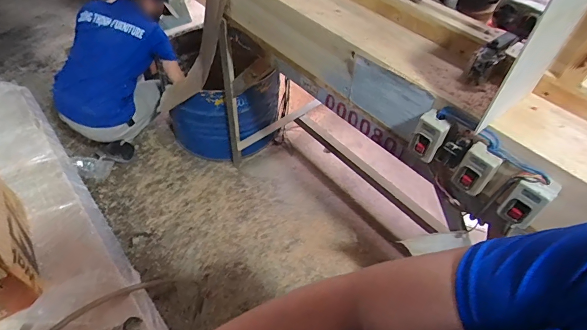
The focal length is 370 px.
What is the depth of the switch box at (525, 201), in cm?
66.5
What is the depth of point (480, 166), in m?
0.700
